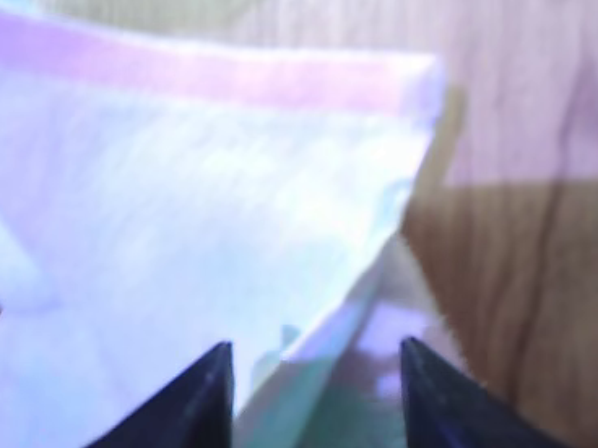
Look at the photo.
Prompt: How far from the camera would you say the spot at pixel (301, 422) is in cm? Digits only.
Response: 16.3

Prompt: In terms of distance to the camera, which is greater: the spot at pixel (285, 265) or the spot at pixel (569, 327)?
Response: spot at pixel (285, 265)

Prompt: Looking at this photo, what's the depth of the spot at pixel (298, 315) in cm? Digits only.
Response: 16.9

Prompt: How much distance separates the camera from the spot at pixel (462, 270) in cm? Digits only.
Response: 15.8

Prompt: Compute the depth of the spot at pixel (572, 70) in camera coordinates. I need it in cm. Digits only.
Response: 15.2

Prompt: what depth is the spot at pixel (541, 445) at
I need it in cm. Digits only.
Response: 9.2

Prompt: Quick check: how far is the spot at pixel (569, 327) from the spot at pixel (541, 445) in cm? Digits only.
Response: 5.6

